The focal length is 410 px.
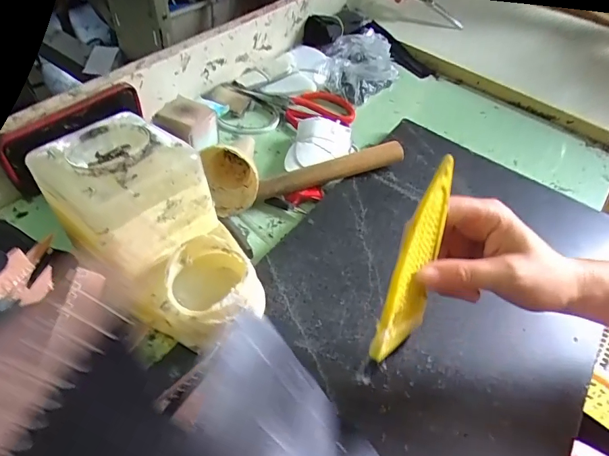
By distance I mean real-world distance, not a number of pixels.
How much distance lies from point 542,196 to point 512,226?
295mm

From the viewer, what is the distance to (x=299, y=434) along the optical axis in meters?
0.211

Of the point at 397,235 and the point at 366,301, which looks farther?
the point at 397,235

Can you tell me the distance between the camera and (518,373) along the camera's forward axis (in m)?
0.357

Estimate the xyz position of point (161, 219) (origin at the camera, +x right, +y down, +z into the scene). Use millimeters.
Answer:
(-115, -7, 330)

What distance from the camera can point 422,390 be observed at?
335mm

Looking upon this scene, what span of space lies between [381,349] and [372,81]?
0.463m

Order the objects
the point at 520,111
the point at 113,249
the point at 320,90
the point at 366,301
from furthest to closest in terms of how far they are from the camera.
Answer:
the point at 520,111, the point at 320,90, the point at 366,301, the point at 113,249

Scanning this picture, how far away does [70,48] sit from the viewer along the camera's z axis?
158.0 cm

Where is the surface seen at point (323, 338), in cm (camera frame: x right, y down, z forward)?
(1.7, 9.5, 35.4)

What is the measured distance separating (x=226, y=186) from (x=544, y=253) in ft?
1.030

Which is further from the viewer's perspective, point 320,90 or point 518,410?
point 320,90

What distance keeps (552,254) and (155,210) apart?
0.941 feet

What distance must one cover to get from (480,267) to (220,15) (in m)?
1.777

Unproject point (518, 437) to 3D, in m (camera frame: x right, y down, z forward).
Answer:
(0.166, 0.163, 0.320)

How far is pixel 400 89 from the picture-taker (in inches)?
24.67

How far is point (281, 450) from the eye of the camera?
0.644ft

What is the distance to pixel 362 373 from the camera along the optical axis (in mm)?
255

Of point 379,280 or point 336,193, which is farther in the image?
point 336,193

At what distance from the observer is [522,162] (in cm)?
58.0

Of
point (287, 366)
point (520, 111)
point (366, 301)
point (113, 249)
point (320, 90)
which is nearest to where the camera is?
point (287, 366)

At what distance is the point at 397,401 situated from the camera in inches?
12.85

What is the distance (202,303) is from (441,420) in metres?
0.215
